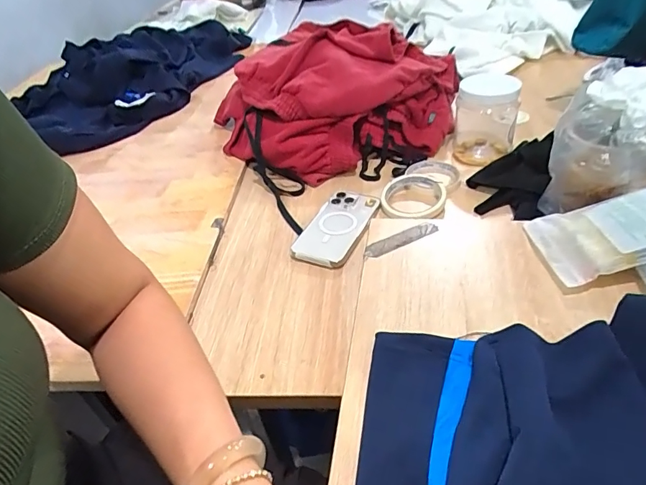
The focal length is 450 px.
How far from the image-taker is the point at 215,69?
3.931 ft

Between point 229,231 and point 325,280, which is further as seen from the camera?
point 229,231

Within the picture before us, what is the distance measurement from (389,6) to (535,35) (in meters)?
0.473

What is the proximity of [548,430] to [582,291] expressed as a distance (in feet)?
0.604

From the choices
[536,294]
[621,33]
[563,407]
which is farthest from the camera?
[621,33]

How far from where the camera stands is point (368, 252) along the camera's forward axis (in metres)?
0.547

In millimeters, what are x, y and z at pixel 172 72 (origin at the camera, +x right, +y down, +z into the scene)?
(-358, -405, 1072)

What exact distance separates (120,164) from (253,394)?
0.579 m

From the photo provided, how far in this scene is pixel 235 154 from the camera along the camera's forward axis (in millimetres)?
826

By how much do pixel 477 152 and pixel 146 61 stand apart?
80.3 centimetres

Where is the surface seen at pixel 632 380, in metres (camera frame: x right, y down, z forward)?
(0.234, 0.105, 0.340)

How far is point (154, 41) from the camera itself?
1160mm

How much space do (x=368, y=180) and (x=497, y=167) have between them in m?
0.204

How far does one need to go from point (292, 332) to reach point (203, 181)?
0.383 m

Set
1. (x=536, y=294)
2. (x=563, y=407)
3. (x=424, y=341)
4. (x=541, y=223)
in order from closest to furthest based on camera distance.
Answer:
(x=563, y=407)
(x=424, y=341)
(x=536, y=294)
(x=541, y=223)

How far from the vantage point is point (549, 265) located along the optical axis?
0.484 metres

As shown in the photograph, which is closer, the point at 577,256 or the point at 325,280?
the point at 577,256

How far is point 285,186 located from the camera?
0.754m

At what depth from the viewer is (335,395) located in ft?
1.473

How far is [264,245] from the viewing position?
638 millimetres

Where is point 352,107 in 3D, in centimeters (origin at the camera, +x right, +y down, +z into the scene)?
(4.8, -22.2, 73.8)

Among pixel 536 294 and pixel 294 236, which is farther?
pixel 294 236

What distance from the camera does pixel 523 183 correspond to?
0.656 metres
